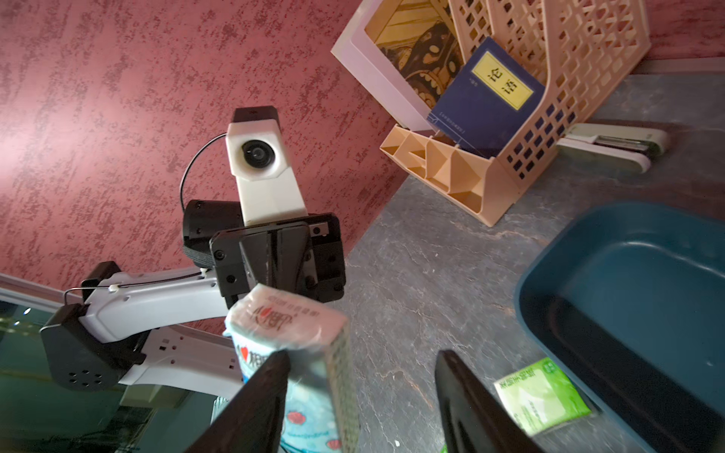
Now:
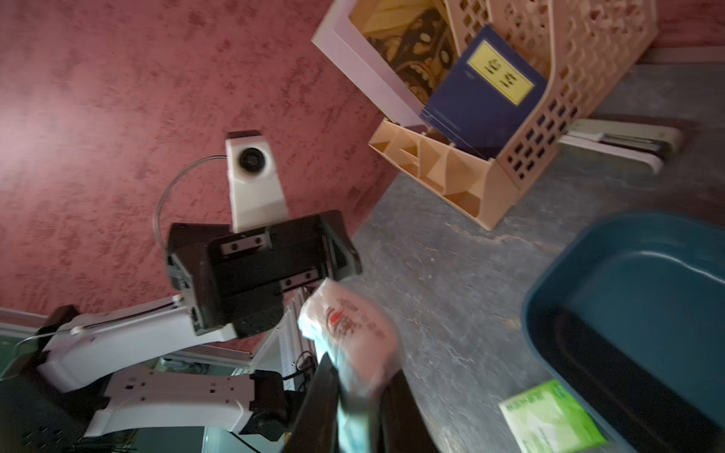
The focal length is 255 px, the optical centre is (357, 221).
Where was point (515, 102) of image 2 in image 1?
[516, 107]
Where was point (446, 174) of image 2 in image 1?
[450, 174]
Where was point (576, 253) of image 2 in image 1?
[566, 240]
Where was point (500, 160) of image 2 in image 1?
[500, 159]
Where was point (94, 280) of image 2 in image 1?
[123, 264]
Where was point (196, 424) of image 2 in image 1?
[214, 393]
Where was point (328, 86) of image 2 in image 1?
[343, 93]
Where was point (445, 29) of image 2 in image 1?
[452, 42]
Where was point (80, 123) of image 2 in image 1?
[124, 119]
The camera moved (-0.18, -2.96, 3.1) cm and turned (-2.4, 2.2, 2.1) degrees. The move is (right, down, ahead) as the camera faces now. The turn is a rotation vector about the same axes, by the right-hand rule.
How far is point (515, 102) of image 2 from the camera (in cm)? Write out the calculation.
In image 1: (516, 107)
Lens distortion: small, but non-square pixels can throw off triangulation
Estimated depth ~ 36.1 cm
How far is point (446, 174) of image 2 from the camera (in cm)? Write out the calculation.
In image 1: (450, 174)
Lens distortion: small
Corrected for the turn = (450, 174) rotated by (2.4, -2.2, -2.1) degrees = (438, 160)
Shift in y = 160 - 174 = -14 px
Pixels from centre = 160 - 221 = -61 px
Depth = (focal length * move down - pixels from centre * move ahead) / shift = (255 * (-2.96) - (-61) * 3.1) / (-14) = (-754.8 - (-189.1)) / (-14) = -565.7 / (-14) = 40.4 cm
